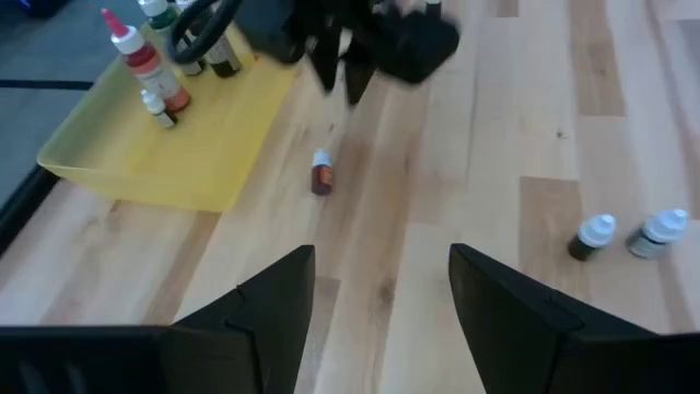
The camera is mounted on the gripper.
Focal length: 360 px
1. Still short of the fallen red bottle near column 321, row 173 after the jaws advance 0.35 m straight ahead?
No
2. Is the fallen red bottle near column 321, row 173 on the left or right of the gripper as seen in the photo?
left
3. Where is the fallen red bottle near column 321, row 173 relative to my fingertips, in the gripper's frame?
0.040 m to the left, 0.033 m down and 0.218 m forward
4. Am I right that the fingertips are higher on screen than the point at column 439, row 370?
Yes
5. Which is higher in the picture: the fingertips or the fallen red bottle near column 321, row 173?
The fallen red bottle near column 321, row 173
